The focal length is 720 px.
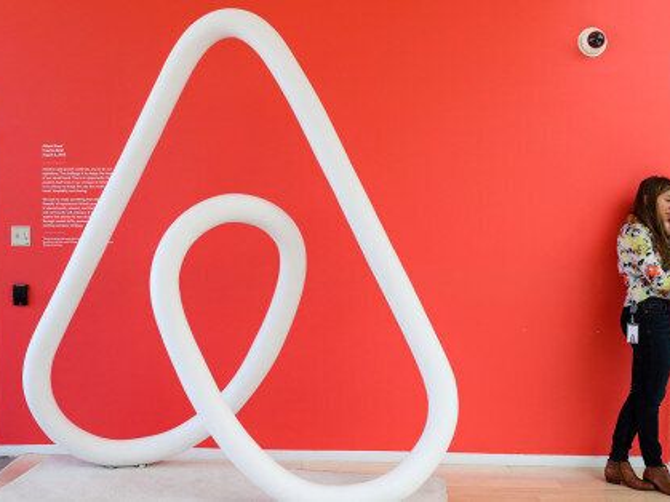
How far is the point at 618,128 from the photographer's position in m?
3.90

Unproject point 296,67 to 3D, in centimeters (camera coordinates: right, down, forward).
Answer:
(-15, -71, 277)

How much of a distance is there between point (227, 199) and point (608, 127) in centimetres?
219

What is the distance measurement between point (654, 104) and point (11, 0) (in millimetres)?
3454

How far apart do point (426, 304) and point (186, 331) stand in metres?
1.59

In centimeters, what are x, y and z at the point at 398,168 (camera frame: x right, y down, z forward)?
(34, -44, 385)

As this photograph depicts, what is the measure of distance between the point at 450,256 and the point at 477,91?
88 centimetres

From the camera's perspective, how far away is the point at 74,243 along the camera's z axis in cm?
378

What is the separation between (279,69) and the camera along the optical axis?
9.05 ft

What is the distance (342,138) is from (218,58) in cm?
79

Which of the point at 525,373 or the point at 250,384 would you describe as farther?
the point at 525,373

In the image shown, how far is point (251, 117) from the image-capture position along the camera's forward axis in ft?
12.5

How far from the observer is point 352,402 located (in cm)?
389

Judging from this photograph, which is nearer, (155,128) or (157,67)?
(155,128)

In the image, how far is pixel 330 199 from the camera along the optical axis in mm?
3830

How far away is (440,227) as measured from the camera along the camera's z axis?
388 cm

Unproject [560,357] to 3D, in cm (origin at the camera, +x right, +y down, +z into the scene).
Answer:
(120, 57, 393)

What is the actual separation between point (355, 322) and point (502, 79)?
4.92 ft

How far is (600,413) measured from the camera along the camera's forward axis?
3955 mm

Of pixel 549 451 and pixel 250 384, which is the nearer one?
pixel 250 384

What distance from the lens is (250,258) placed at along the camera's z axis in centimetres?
383
